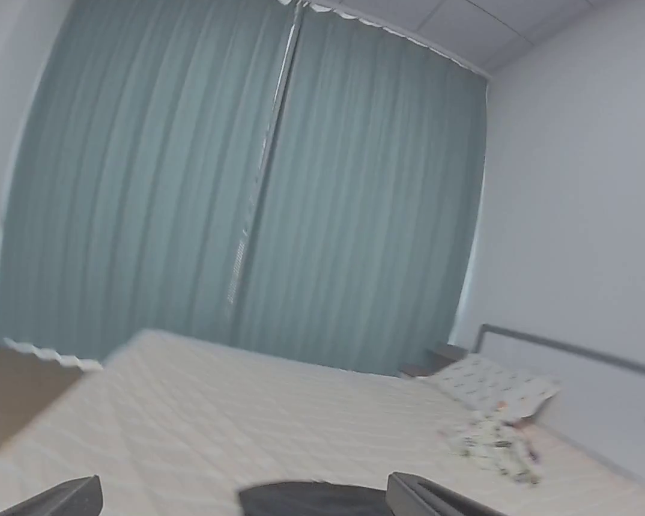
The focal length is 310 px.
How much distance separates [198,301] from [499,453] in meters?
1.691

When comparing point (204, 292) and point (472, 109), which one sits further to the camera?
point (472, 109)

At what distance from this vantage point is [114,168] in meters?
1.693

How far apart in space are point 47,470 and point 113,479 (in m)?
0.110

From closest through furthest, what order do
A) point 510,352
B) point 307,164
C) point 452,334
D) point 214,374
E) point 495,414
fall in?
point 214,374, point 495,414, point 510,352, point 307,164, point 452,334

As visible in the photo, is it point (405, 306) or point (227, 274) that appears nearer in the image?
point (227, 274)

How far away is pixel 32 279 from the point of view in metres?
1.473

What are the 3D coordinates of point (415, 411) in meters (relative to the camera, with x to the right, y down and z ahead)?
(0.414, 0.610, 1.202)

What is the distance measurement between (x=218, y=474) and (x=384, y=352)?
5.998 ft

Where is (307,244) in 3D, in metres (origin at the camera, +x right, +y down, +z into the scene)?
(-0.091, -0.085, 2.022)

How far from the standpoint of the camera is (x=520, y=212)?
2.007 m

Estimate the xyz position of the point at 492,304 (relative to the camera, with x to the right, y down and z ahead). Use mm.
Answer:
(1140, 264, 2022)

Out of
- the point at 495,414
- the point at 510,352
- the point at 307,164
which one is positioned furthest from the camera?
the point at 307,164

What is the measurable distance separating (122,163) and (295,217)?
45.39 inches

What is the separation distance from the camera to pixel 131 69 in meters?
1.748

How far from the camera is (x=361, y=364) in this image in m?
2.101

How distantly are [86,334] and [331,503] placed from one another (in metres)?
1.895

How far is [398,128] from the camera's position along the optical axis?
2.263m

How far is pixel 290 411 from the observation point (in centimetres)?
87.9

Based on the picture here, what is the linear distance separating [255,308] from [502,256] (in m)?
1.672

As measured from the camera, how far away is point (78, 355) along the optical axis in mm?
1539

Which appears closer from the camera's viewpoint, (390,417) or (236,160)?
(390,417)

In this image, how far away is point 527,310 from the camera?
1744 mm
